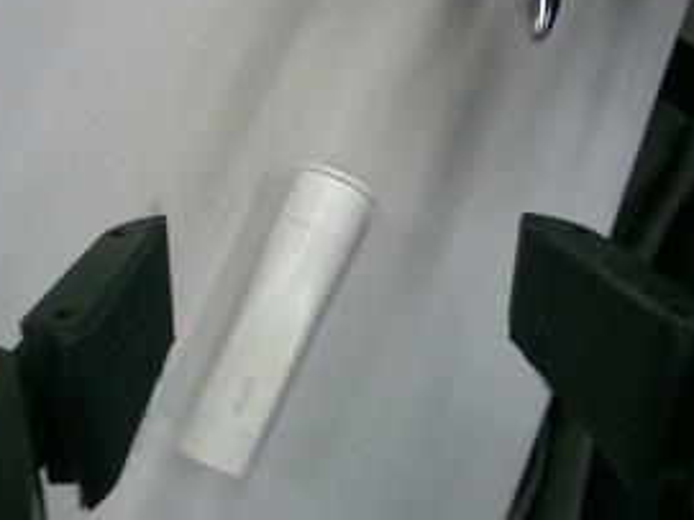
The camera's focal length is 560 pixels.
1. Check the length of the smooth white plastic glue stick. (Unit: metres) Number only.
0.087
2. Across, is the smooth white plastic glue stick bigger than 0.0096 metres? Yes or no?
Yes.
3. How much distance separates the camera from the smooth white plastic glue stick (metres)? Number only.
0.159
